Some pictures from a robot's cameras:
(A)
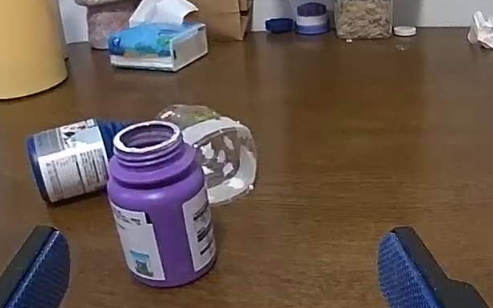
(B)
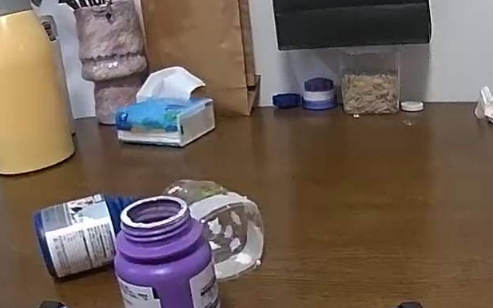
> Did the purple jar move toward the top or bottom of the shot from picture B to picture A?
Top.
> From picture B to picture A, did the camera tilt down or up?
Down.
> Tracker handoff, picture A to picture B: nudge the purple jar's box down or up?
Down.
